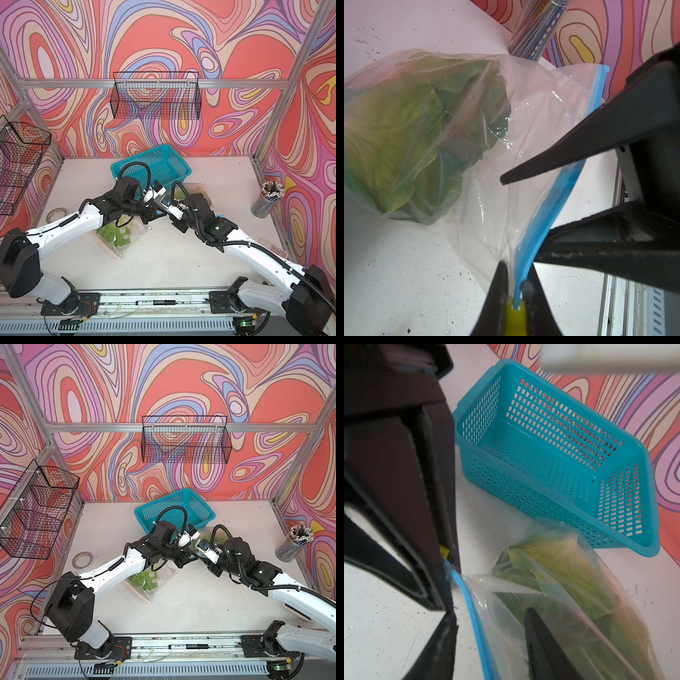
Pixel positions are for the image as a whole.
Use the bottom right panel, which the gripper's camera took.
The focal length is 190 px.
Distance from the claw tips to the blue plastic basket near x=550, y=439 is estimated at 0.440 m.
